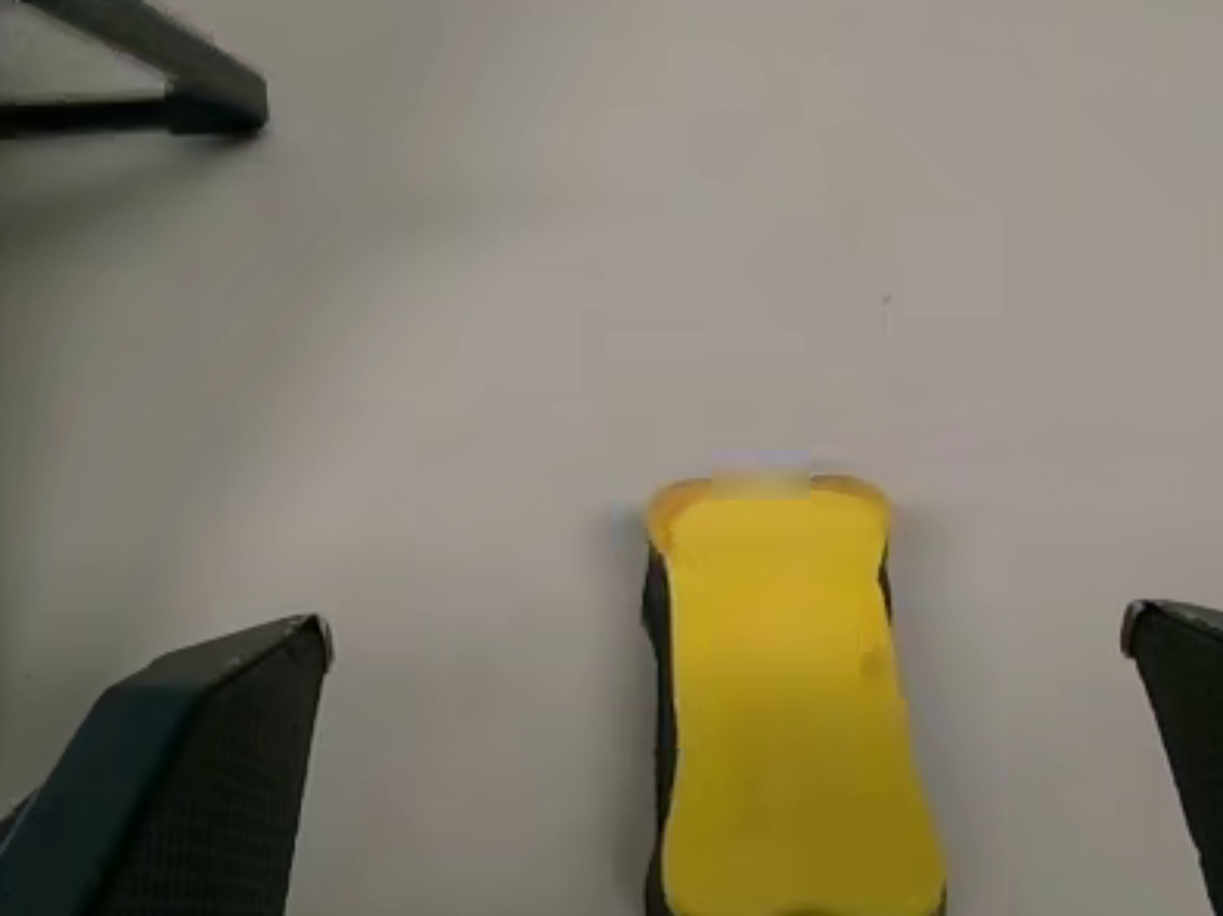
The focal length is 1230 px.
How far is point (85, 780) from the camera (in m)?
0.07
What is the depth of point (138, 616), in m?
0.18
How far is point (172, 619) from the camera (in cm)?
17.7
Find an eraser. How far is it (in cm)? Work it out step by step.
Location: (796, 728)
Edge pixels: (657, 724), (908, 722)
Apparent size = sqrt((908 - 657)**2 + (724 - 722)**2) = 251 px
True size ~ 3.4 cm
Distance = focal length * true size / apparent size = 1230 * 3.4 / 251 = 16.7 cm
